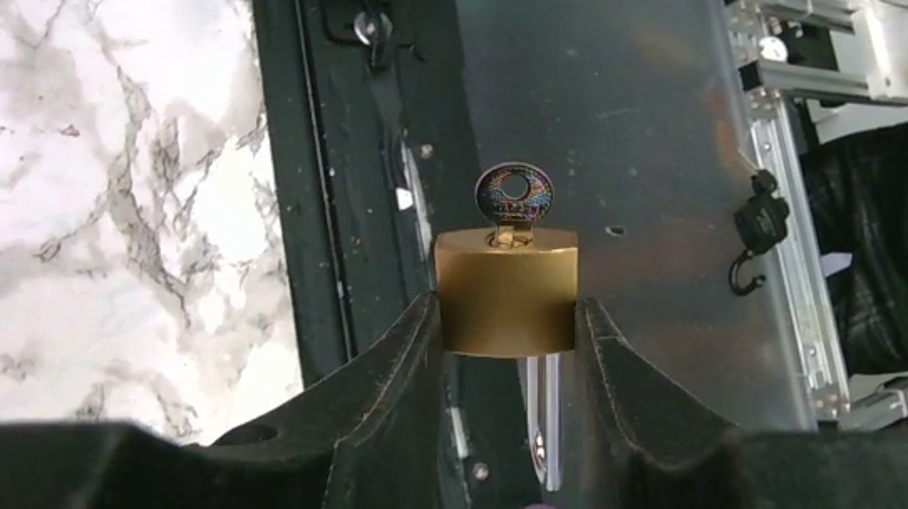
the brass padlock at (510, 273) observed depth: 13.5 centimetres
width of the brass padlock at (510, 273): 3.0 centimetres
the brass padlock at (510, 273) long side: 4.2 centimetres
